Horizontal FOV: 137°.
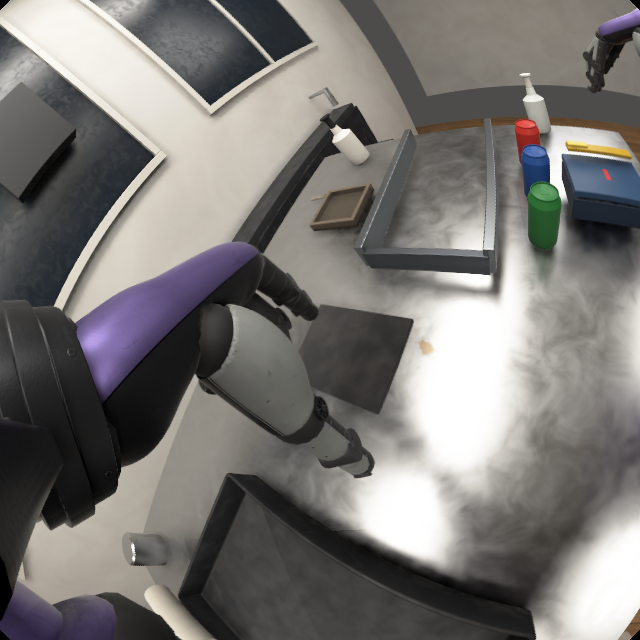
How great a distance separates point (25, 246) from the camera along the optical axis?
1.267 feet

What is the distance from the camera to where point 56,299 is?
19.21 inches

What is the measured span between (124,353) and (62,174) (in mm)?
857

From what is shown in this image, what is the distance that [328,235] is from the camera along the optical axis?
65.4cm

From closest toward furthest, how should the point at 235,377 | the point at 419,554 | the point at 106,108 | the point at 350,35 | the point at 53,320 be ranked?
the point at 53,320 < the point at 235,377 < the point at 419,554 < the point at 106,108 < the point at 350,35

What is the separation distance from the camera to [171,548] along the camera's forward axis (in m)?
0.446

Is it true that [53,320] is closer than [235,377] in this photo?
Yes

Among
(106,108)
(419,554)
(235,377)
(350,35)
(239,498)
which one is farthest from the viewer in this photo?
(350,35)

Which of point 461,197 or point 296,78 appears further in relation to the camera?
point 296,78

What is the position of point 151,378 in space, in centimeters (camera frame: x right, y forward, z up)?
(-6.0, 8.1, -2.1)

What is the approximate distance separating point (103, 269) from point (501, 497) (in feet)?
3.290

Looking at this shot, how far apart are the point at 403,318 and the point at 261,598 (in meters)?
0.571

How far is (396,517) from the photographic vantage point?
28.5cm

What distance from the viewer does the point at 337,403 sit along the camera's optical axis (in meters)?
0.425

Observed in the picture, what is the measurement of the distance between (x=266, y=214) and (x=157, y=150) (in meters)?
0.447

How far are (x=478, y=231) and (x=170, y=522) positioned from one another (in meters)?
0.987

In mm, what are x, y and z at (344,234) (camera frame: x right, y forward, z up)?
(59, 621, 205)

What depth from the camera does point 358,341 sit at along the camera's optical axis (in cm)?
44.9

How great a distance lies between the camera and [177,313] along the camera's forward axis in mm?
102

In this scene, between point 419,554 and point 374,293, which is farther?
point 374,293

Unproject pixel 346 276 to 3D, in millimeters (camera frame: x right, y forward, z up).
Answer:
(55, 551, 90)

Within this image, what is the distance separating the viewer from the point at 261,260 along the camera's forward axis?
0.654ft

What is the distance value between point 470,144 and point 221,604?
124.1 cm
